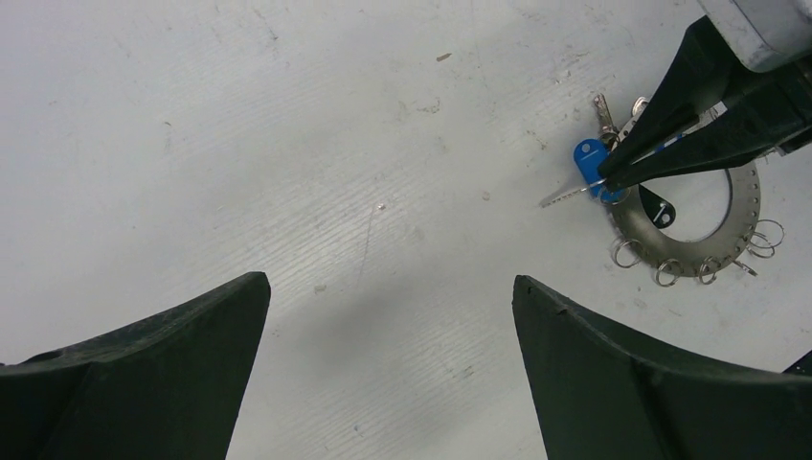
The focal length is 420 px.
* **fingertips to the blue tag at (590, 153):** 0.221 m
